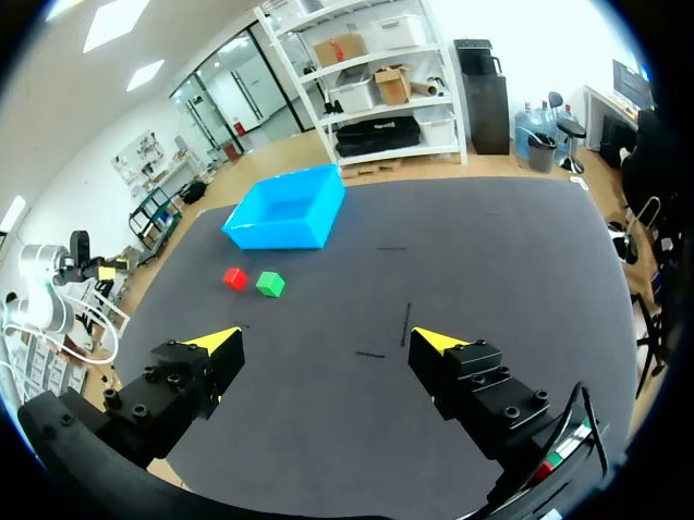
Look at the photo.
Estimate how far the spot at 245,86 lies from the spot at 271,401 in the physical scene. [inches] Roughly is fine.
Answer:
I'd say 168 in.
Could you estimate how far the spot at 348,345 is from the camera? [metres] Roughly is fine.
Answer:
Estimated at 0.28 m.
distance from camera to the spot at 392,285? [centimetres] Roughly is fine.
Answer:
Depth: 31 cm.
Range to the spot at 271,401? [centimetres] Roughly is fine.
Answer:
Maybe 25 cm.
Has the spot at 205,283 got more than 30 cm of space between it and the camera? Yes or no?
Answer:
Yes
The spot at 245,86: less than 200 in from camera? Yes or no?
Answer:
Yes
